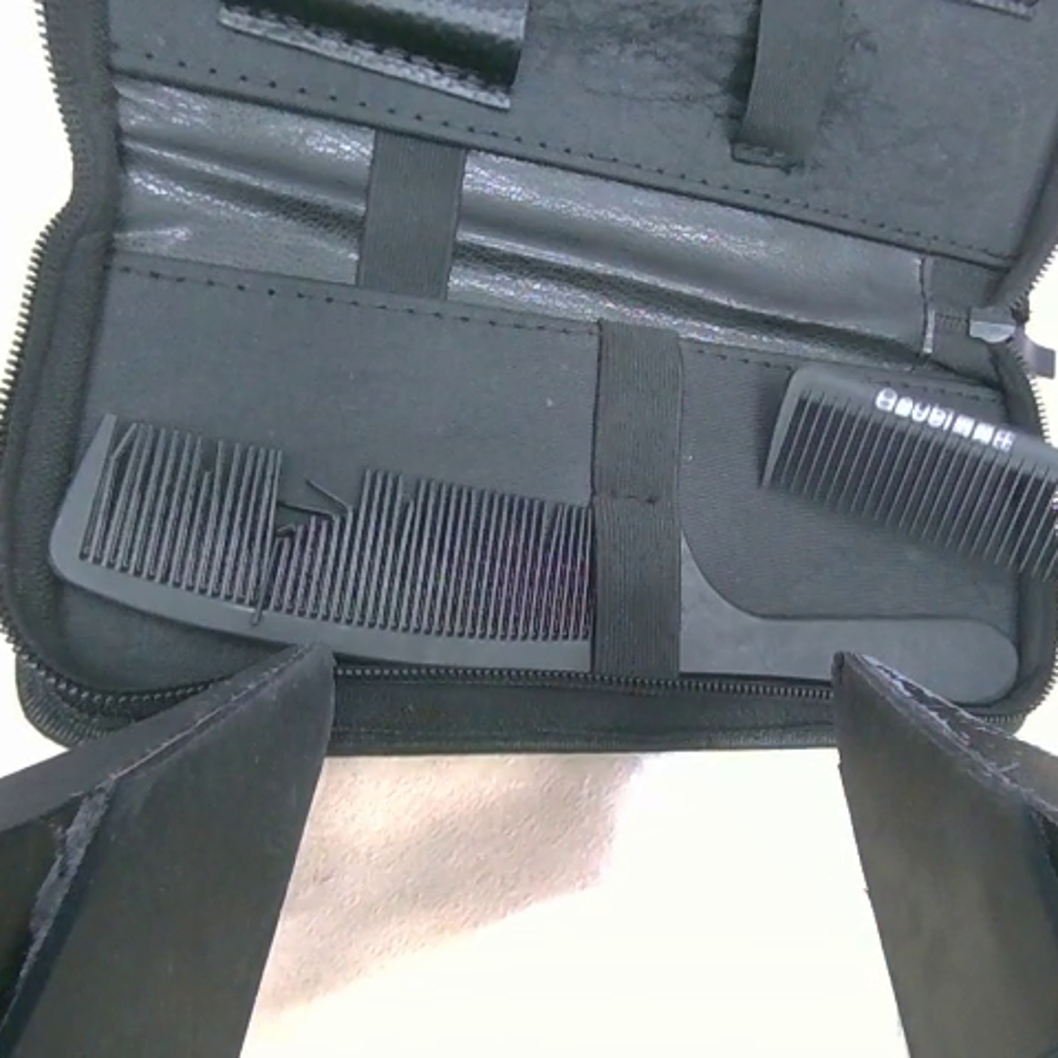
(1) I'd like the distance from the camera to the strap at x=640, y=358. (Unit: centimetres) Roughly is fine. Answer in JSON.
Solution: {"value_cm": 19}
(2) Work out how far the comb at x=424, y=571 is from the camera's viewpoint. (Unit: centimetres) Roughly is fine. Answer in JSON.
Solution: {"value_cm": 16}
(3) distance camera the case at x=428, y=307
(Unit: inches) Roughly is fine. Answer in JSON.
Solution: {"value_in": 7}
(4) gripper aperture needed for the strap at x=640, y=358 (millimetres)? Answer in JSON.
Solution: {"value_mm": 17}
